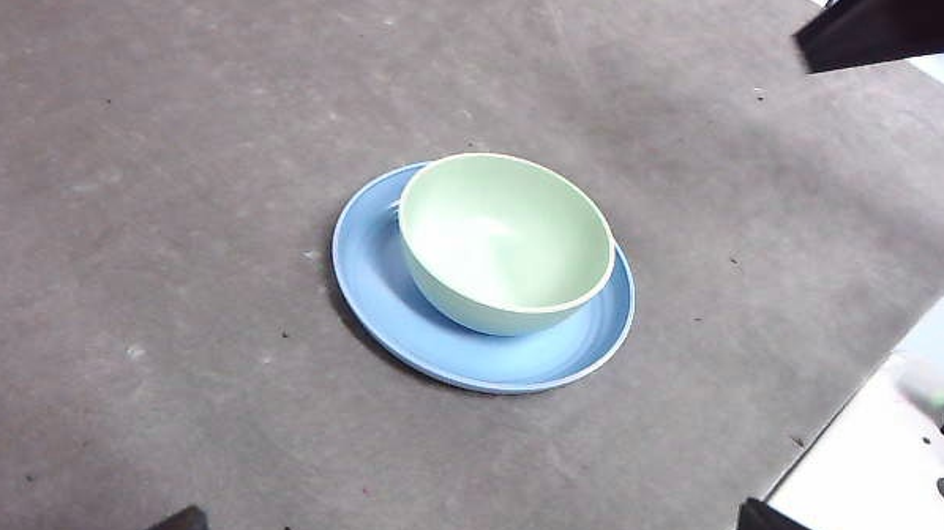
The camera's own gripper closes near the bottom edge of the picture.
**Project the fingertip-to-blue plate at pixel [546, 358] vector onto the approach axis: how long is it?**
about 12.5 in

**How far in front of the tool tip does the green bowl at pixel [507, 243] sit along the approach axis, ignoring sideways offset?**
about 15.7 in

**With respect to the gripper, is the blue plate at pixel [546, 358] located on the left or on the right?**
right

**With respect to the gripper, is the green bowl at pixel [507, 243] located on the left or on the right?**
right

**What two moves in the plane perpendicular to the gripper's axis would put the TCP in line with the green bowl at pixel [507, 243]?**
0.8 in right and 1.4 in down

